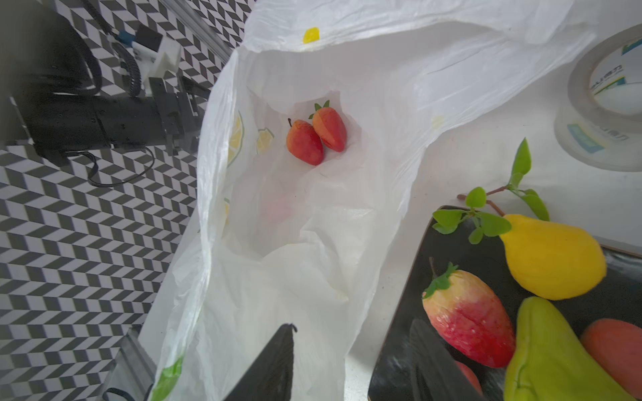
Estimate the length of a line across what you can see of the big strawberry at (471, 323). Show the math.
Real size ≈ 5.0 cm
Edges: (450, 344), (499, 299)
Apparent size = √((499 - 450)² + (344 - 299)²) = 67 px
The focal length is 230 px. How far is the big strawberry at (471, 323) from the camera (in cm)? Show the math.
Depth = focal length × real size / apparent size = 230 × 5.0 / 67 = 17.2 cm
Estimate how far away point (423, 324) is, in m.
0.085
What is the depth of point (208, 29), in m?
0.597
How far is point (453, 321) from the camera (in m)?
0.175
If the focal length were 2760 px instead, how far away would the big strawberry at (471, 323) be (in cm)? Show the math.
Depth = focal length × real size / apparent size = 2760 × 5.0 / 67 = 206.0 cm
